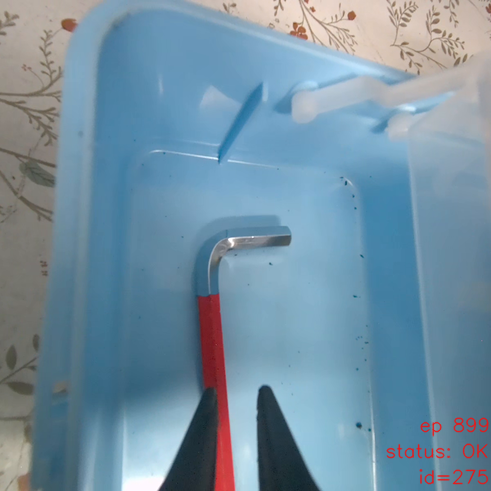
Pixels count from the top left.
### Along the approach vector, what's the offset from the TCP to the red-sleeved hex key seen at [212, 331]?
About 3.7 centimeters

